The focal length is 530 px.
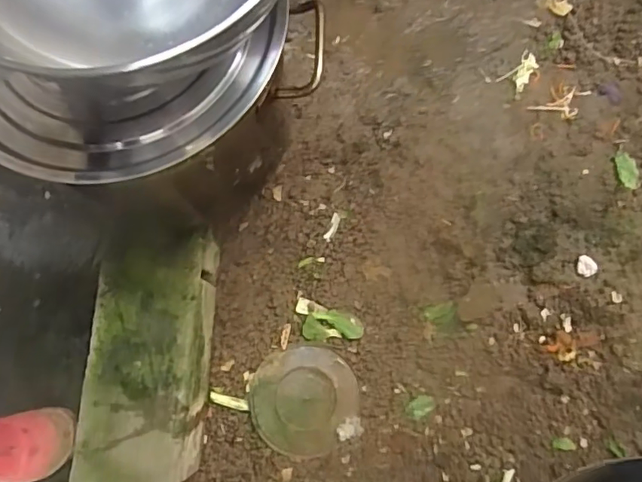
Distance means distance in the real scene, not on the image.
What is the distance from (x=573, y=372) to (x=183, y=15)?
0.655 metres

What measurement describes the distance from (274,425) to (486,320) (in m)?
0.322

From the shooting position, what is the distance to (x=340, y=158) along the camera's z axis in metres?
0.797

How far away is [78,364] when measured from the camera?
784mm

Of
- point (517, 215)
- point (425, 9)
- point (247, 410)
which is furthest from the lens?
point (425, 9)

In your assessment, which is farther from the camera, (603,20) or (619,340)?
(603,20)

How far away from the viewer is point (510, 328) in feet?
2.405

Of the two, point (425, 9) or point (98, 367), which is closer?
point (98, 367)

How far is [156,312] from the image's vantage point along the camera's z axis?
643mm

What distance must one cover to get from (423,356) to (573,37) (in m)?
0.579

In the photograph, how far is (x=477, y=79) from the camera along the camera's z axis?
0.846 m

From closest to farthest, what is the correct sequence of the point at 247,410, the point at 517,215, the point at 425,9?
the point at 247,410 → the point at 517,215 → the point at 425,9

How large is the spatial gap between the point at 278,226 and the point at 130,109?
0.339m

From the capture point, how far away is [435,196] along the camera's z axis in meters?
0.790

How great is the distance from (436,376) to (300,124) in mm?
422

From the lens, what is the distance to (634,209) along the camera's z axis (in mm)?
777

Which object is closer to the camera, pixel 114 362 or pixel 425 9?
pixel 114 362

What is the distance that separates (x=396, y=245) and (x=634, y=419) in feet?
1.285

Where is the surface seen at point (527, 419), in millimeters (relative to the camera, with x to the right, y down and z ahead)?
(276, 238, 707)

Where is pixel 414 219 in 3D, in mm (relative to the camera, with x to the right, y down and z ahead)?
(139, -32, 782)

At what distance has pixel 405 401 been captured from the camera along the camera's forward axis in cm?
72.6

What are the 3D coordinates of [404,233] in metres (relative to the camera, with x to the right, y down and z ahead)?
(0.122, -0.012, 0.773)

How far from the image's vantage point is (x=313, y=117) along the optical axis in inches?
32.32
